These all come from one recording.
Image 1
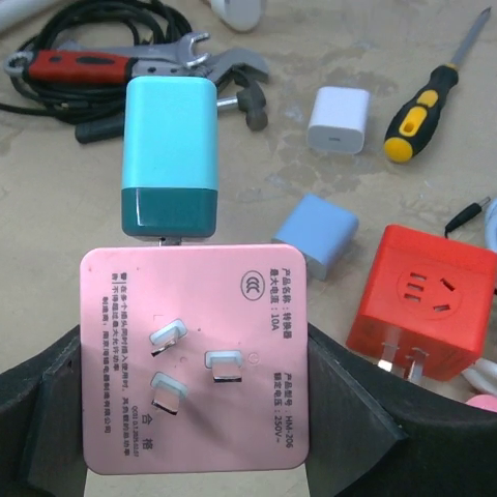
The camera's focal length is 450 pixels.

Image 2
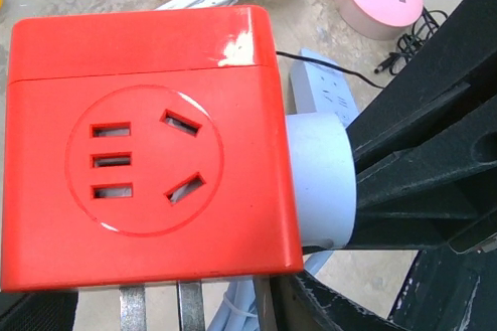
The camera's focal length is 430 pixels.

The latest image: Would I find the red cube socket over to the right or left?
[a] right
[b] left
[b]

